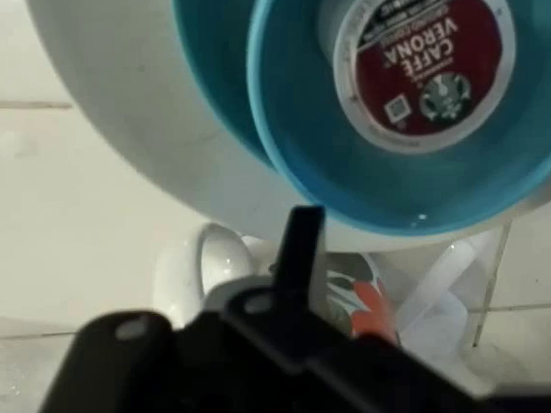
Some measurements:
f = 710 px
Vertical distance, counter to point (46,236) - 0.0 in
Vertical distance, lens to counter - 8.7 in
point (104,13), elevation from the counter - 0.8 in
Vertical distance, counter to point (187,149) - 0.9 in
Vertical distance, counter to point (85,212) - 0.0 in
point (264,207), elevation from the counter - 1.0 in
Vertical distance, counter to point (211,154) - 0.9 in
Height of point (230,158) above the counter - 0.8 in
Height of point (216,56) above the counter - 1.9 in
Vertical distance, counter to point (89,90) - 1.1 in
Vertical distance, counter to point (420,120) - 2.7 in
